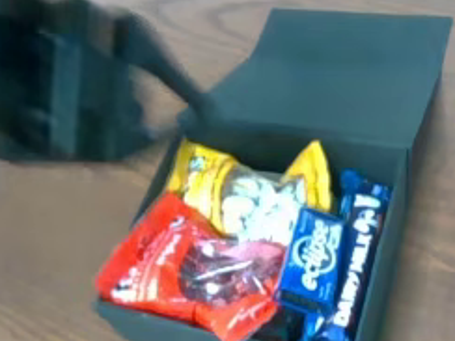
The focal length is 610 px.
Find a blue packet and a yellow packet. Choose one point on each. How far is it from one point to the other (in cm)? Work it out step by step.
Blue packet: at (329, 336), depth ≈ 41.6 cm
Yellow packet: at (250, 204), depth ≈ 49.3 cm
Gap across the image ≈ 11.0 cm
Depth gap = 49.3 - 41.6 = 7.7 cm
Straight-line distance = √(gap across the image² + depth gap²) = √(11.0² + 7.7²) = 13.4 cm
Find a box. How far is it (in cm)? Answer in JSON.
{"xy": [332, 82], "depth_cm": 58.1}
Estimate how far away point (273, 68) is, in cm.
62.7
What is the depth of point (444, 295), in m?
0.479
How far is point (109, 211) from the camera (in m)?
0.595
